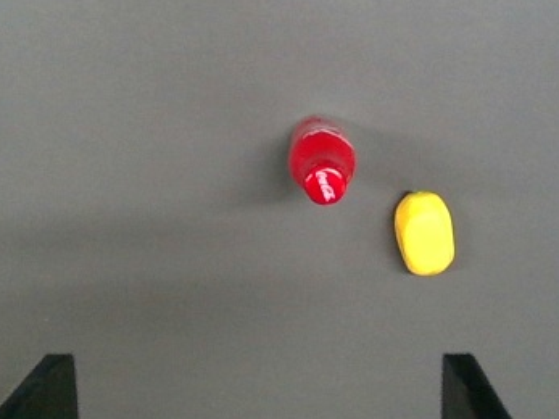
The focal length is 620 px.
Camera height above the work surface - 580 millimeters
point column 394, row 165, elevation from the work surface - 0 millimeters
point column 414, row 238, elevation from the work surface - 43 millimeters
